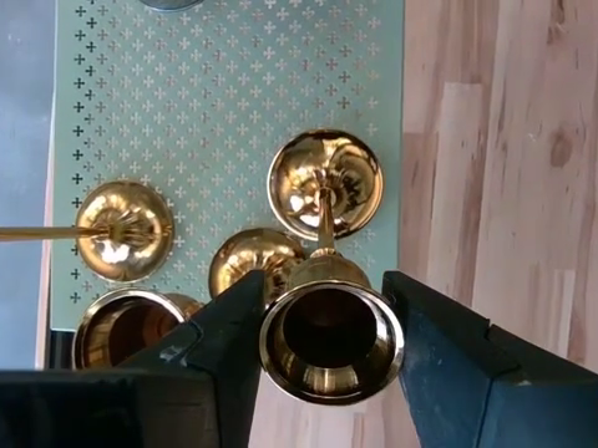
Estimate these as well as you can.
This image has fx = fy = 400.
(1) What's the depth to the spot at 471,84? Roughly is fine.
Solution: About 39 cm
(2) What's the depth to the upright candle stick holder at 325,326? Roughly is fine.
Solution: About 11 cm
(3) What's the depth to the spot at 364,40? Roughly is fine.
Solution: About 25 cm
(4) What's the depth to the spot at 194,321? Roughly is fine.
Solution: About 7 cm
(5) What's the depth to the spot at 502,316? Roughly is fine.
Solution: About 38 cm
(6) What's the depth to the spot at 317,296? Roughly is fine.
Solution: About 10 cm
